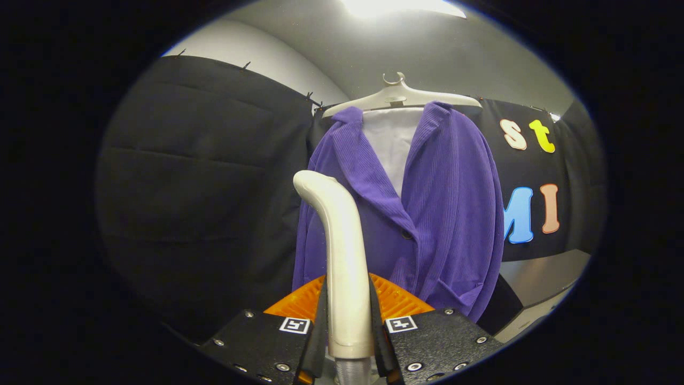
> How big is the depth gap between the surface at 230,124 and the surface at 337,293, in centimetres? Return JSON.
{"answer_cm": 52.9}
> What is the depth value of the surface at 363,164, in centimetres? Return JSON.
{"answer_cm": 26.9}
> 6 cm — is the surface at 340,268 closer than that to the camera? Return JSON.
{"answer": false}
